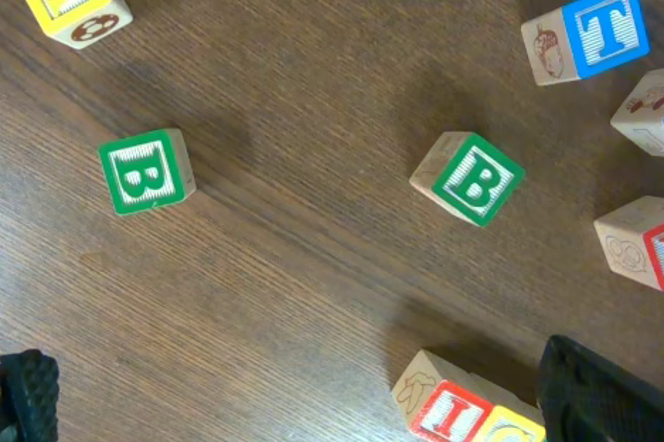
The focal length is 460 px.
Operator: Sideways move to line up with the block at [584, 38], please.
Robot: right by 12.3 centimetres
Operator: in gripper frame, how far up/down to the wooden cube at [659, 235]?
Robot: down by 2.5 centimetres
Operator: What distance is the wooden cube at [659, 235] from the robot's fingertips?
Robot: 19.7 centimetres
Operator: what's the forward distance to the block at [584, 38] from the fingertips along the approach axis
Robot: 12.6 centimetres
